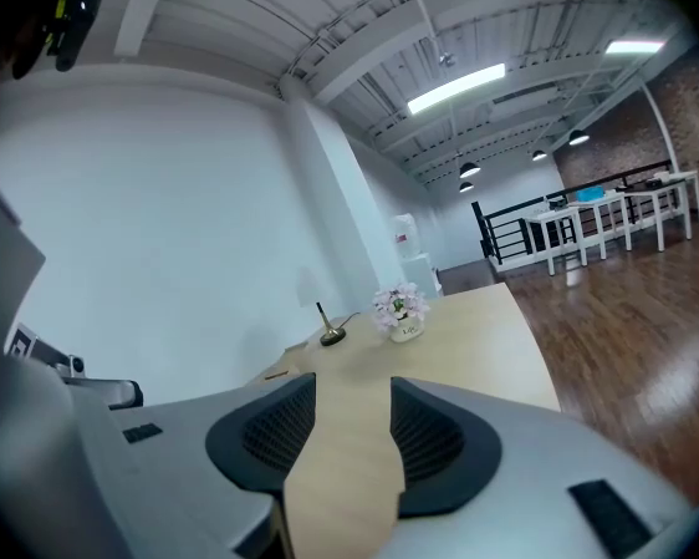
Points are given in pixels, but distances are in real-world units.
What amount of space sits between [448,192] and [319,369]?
578.0cm

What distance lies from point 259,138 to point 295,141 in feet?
1.112

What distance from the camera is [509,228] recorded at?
131.46 inches

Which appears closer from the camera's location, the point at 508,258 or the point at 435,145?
the point at 508,258

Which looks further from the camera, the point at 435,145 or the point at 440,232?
the point at 440,232

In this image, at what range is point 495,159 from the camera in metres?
3.844

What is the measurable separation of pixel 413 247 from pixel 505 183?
4697 mm

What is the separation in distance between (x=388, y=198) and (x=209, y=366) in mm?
3070

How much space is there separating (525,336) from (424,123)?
3511mm

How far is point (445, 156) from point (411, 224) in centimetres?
357.7

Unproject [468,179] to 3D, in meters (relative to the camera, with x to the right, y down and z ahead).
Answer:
(3.300, -2.815, 4.382)

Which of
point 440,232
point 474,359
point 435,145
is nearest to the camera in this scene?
point 474,359

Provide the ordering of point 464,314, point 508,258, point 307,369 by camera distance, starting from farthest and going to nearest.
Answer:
point 508,258 > point 307,369 > point 464,314

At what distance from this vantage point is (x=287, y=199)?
120.5cm

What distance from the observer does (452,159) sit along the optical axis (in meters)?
4.331

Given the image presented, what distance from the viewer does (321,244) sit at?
135.8cm

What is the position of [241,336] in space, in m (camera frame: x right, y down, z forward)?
(-0.493, 0.259, 0.773)

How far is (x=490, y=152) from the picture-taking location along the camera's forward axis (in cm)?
381.1

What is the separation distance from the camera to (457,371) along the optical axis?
0.369 metres

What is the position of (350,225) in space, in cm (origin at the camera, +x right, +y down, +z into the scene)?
(0.3, -39.2, 134.5)

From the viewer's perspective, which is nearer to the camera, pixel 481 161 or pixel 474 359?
pixel 474 359

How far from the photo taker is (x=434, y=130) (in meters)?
3.084

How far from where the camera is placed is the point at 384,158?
3326 mm
